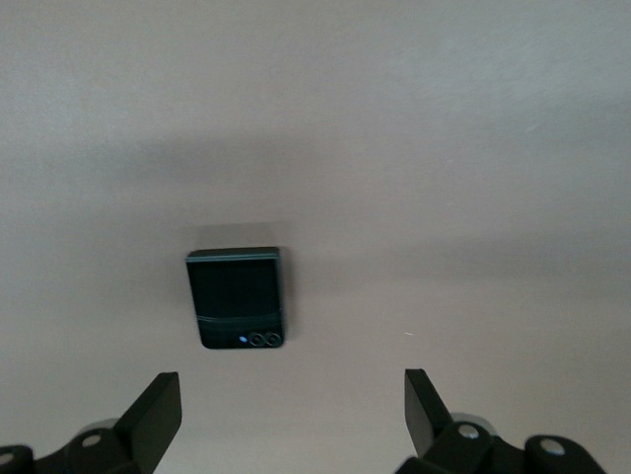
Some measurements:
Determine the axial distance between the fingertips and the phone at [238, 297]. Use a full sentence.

Projected onto the approach axis, the distance from the fingertips to the phone at [238, 297] comes to 13.5 cm.

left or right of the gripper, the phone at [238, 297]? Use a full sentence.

Aligning the TCP with the phone at [238, 297] requires a shift to the left.

